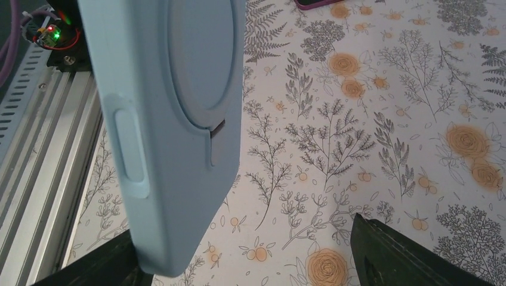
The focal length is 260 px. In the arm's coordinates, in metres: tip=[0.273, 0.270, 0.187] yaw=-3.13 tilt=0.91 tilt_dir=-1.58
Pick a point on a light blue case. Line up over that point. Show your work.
Light blue case: at (166, 44)
Where the gripper would land: (258, 259)
Offset right in the image ≈ -0.021 m
Offset up in the image ≈ 0.032 m
Image right, in the arm's axes = (cos(yaw), sin(yaw)) = (cos(-3.13), sin(-3.13)) = (-1.000, -0.012)
Image up, in the arm's axes = (-sin(yaw), cos(yaw)) = (0.012, -1.000)
Move = offset right · image right + offset up · image up = -0.021 · (-1.000, -0.012) + 0.032 · (0.012, -1.000) = (0.021, -0.032) m
Goal = tip + move = (0.273, 0.270) + (0.021, -0.032) = (0.294, 0.238) m
Distance to move = √(0.021² + (-0.032)²) = 0.038 m
Lined up before moving (within 0.02 m)? 0.038 ≥ 0.02, so no
